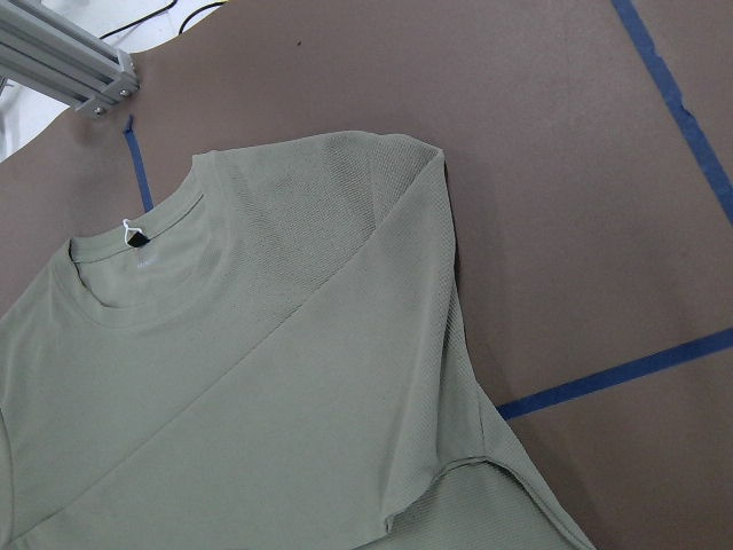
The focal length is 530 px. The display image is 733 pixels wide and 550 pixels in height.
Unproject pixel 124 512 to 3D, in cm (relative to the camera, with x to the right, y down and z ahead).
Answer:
(-20.6, 20.2, 44.6)

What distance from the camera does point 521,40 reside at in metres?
0.36

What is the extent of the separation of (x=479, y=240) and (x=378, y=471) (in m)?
0.17

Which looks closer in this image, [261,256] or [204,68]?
[261,256]

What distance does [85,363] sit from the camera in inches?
19.06

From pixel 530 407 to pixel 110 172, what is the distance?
42.4cm

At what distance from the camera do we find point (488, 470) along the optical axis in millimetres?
338

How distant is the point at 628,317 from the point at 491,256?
0.296ft

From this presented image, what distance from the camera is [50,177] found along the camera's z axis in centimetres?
53.3

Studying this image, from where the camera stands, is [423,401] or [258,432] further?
[258,432]

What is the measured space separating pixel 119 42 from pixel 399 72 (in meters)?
0.46

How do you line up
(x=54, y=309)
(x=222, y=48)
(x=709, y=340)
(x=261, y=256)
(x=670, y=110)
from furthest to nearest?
(x=54, y=309) → (x=222, y=48) → (x=261, y=256) → (x=670, y=110) → (x=709, y=340)

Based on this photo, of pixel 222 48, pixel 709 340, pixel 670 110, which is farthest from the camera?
pixel 222 48

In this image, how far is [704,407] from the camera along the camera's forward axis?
0.974ft

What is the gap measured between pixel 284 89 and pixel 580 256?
26.5cm

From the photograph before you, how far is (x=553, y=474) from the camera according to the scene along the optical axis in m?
0.32

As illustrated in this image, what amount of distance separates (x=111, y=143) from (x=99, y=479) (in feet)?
1.00

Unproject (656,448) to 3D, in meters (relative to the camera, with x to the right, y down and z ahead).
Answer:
(0.166, 0.101, 0.304)

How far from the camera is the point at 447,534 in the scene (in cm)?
34.0

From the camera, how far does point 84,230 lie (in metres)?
0.51

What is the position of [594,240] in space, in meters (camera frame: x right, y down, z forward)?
(0.141, -0.021, 0.330)

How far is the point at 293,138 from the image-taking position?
0.43 metres
